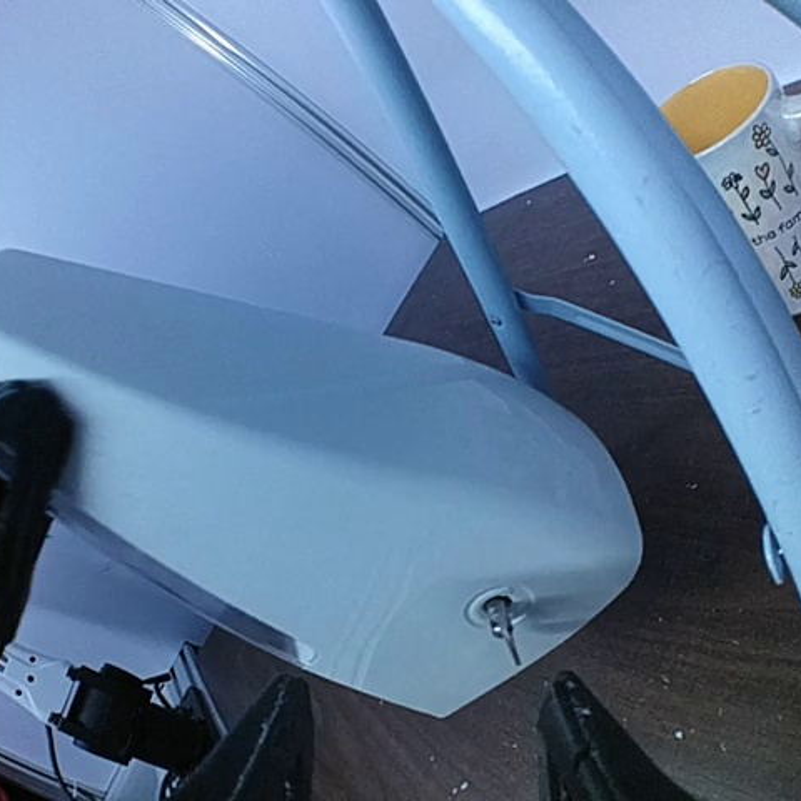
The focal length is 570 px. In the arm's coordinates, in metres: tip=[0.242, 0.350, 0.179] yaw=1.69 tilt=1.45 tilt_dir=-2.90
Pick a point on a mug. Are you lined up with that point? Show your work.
Mug: at (785, 171)
Going straight down, the gripper lands at: (742, 788)
Gap right in the picture: about 0.166 m
Gap up in the picture: about 0.181 m
Picture right, in the arm's axes = (cos(yaw), sin(yaw)) = (cos(1.69), sin(1.69)) = (-0.119, 0.993)
Picture up, in the arm's axes = (-sin(yaw), cos(yaw)) = (-0.993, -0.119)
Move = gap right * picture right + gap up * picture up = 0.166 * (-0.119, 0.993) + 0.181 * (-0.993, -0.119) = (-0.199, 0.143) m
Goal = tip + move = (0.242, 0.350) + (-0.199, 0.143) = (0.043, 0.493) m
Distance to move = sqrt((-0.199)^2 + 0.143^2) = 0.245 m
Lined up (within 0.02 m)? 0.245 >= 0.02, so no
